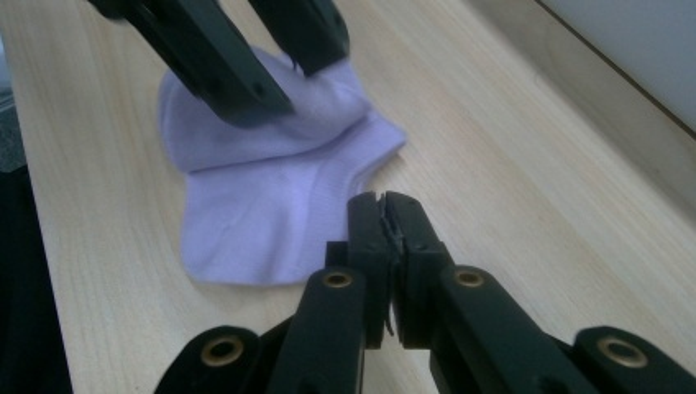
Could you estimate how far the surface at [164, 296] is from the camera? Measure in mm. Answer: That's 140 millimetres.
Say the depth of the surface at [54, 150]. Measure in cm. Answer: I'd say 17.2 centimetres.
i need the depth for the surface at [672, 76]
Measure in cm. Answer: Estimated at 14.2 centimetres.
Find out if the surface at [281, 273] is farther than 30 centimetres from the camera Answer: No
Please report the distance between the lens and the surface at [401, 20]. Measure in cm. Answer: That's 18.9 centimetres.
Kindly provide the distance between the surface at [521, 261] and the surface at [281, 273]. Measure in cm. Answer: About 9.0 centimetres apart.
